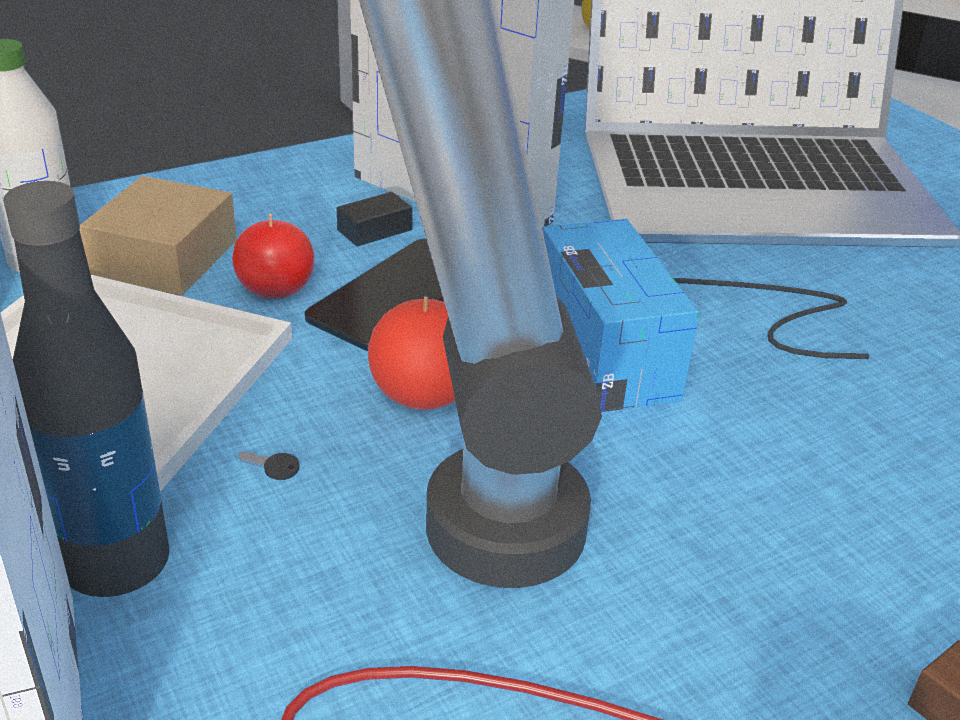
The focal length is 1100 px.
the key near (273, 464) distance from lens - 69.6 cm
greater camera distance (the bottle near (83, 403), the box near (623, 312)) - the box
distance from camera to the block near (374, 218) - 92.0 cm
estimated depth of pixel (652, 31) - 108.4 cm
distance from camera to pixel (809, 635) - 60.8 cm
nearer item, pixel (819, 50) vs pixel (220, 425) - pixel (220, 425)
sensor-to-pixel (638, 401) distance - 76.2 cm
